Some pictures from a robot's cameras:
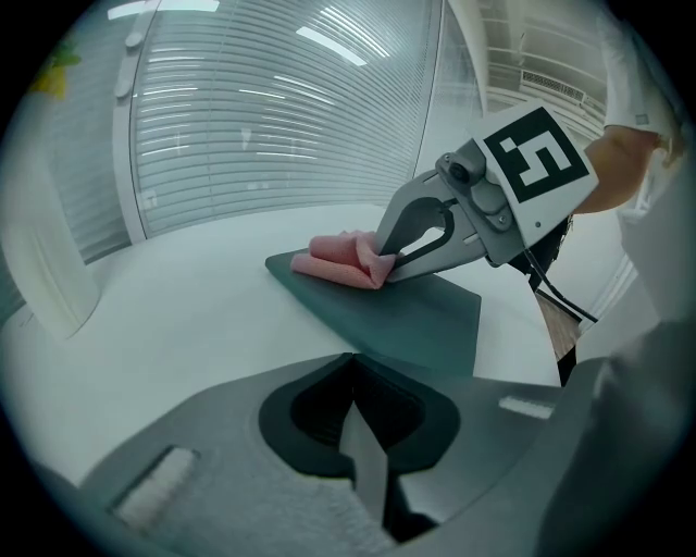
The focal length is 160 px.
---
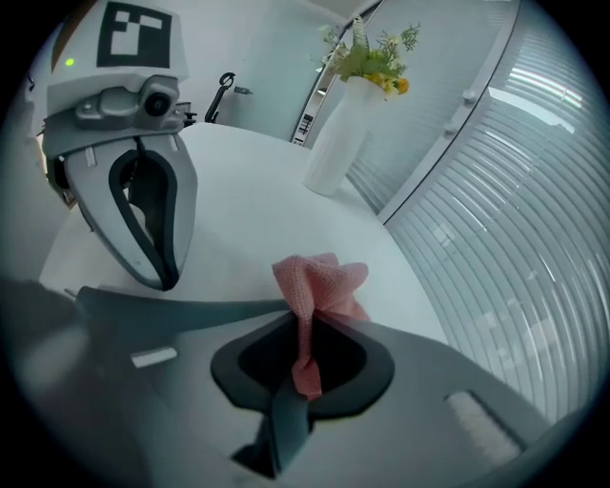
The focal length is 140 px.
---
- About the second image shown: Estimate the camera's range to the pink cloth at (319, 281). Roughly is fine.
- 103 mm
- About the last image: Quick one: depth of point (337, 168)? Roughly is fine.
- 271 mm
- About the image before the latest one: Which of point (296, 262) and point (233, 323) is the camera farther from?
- point (296, 262)
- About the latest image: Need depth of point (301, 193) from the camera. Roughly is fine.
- 278 mm
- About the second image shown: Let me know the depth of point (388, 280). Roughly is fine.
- 200 mm
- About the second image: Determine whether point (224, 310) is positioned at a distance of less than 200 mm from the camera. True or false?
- true
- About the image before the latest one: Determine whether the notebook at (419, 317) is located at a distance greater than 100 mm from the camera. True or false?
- true
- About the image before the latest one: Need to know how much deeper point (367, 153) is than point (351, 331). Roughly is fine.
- 402 mm
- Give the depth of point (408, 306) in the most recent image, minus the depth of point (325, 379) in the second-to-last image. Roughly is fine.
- 104 mm
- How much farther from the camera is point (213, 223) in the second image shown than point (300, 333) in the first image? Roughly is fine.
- 28 mm
